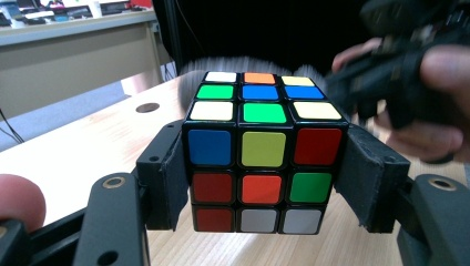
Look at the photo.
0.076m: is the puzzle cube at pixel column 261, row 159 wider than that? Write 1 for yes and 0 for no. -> 0
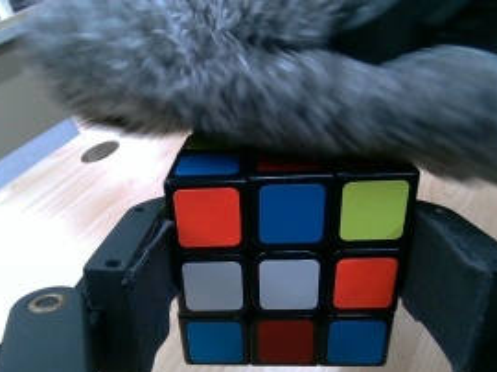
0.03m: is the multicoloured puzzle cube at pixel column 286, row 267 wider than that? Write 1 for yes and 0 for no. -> 1
